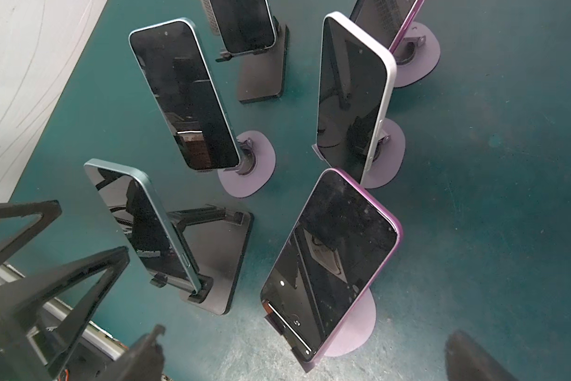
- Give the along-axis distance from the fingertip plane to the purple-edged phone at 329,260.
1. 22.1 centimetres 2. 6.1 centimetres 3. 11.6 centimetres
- 3. 11.6 centimetres
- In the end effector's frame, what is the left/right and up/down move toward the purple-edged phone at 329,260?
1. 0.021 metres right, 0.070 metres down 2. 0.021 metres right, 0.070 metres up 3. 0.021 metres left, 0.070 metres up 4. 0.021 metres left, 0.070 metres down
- 1. 0.021 metres right, 0.070 metres down
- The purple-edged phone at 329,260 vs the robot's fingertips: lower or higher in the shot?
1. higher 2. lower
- 1. higher
